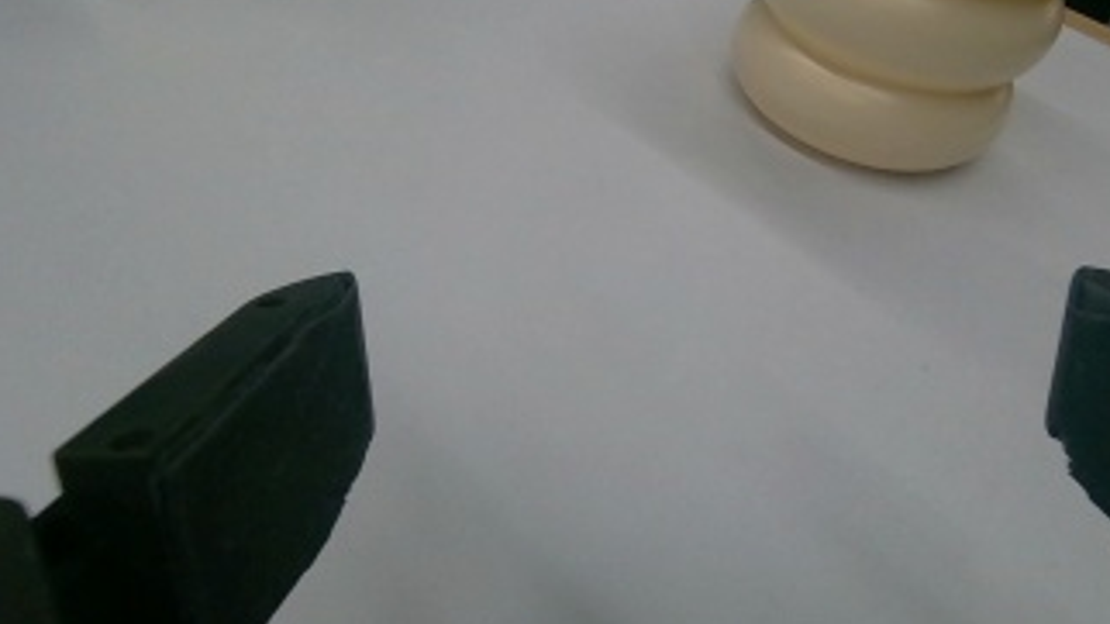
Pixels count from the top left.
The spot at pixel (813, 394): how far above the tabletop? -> 0 mm
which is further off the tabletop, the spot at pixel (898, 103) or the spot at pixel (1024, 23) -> the spot at pixel (1024, 23)
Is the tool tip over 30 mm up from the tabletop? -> yes
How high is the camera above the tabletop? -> 136 mm
